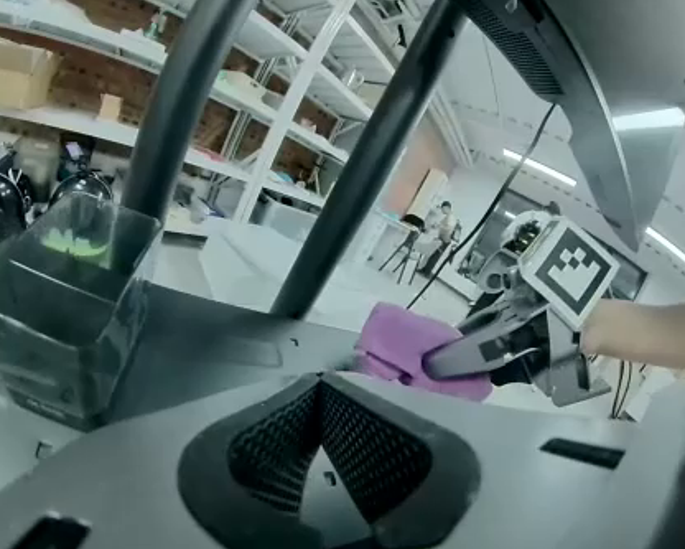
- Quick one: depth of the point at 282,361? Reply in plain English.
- It's roughly 0.24 meters from the lens.
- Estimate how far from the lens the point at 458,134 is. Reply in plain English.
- Roughly 3.75 meters from the viewpoint.
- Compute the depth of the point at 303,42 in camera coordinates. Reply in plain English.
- Roughly 1.60 meters.
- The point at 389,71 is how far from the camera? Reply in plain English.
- I'd say 1.71 meters.
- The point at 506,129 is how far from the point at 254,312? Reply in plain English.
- roughly 4.49 meters
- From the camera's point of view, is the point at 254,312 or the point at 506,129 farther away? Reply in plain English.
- The more distant is the point at 506,129.
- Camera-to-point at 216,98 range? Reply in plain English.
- 1.43 meters.
